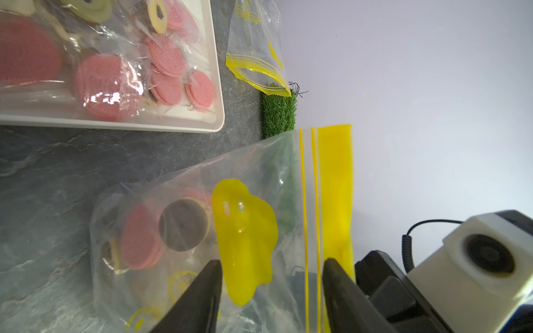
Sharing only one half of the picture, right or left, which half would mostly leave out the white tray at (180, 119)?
right
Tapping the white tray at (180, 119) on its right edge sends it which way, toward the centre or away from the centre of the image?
away from the centre
